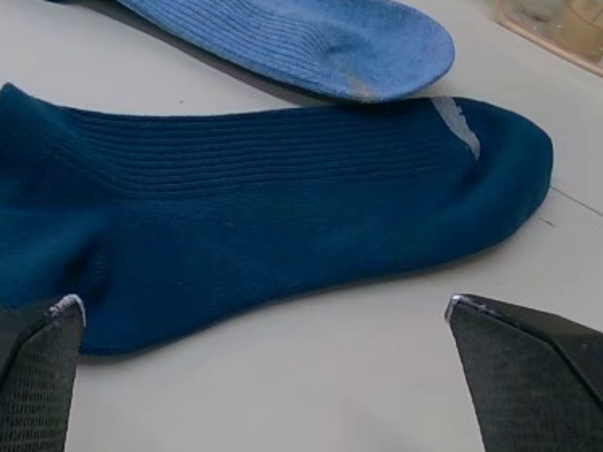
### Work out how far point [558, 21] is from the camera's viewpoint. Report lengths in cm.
Roughly 35.3 cm.

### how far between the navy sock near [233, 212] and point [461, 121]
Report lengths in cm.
My estimate is 11.8 cm.

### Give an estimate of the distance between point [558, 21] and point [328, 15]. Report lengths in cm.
Looks like 13.7 cm.

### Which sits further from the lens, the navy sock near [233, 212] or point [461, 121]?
Farther: point [461, 121]

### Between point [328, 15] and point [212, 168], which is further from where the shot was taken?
Point [328, 15] lies farther out.

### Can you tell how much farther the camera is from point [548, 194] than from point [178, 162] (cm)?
by 5.8 cm

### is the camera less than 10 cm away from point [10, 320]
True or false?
true

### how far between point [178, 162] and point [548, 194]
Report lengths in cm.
Around 14.4 cm.

